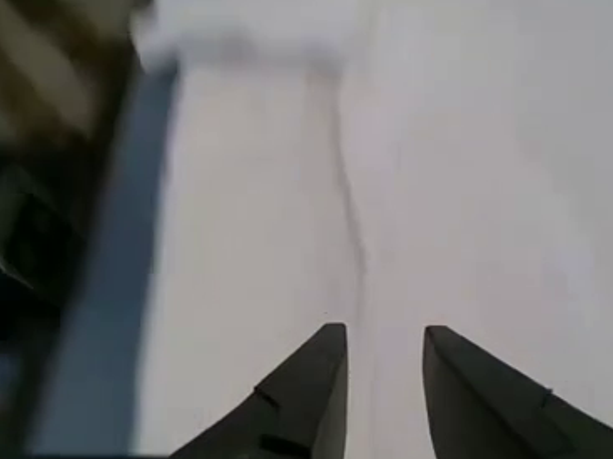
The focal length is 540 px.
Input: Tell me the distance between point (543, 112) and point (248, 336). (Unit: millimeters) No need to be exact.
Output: 173 millimeters
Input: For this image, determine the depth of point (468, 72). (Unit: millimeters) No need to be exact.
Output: 281 millimeters
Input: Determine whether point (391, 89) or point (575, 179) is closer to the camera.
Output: point (575, 179)
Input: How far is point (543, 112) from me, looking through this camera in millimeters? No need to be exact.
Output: 256 millimeters
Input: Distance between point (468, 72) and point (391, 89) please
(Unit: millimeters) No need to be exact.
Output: 40 millimeters
